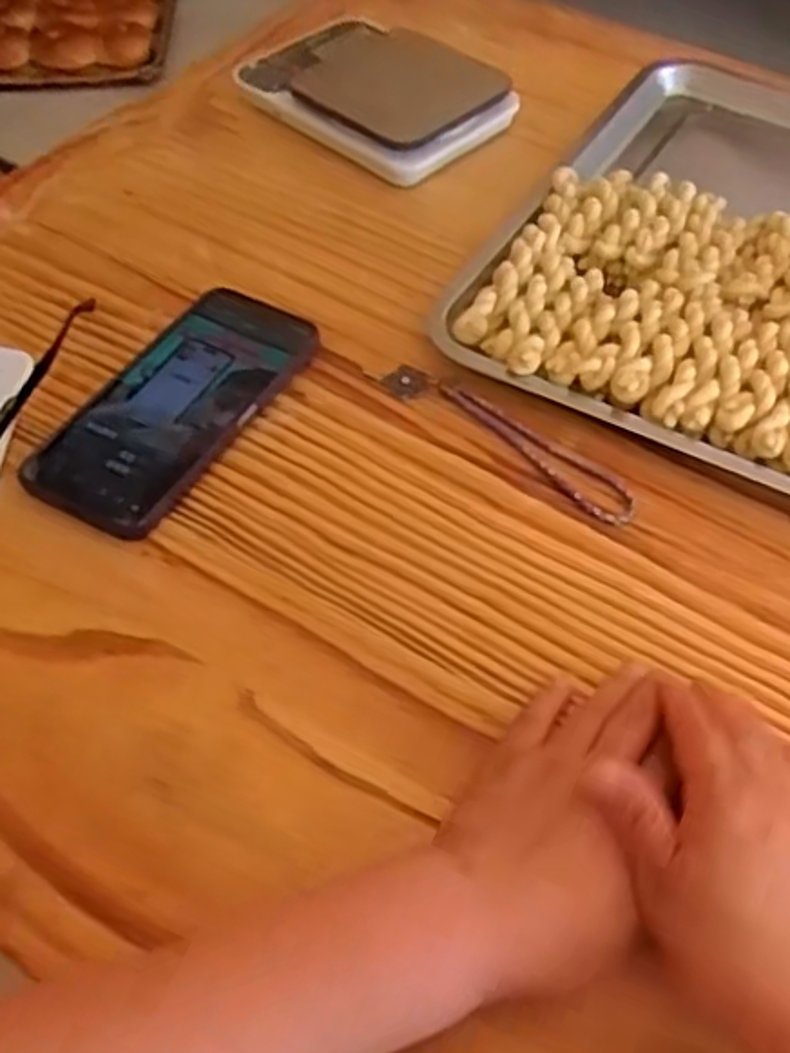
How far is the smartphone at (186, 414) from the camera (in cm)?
53.6
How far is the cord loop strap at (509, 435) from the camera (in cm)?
54.0
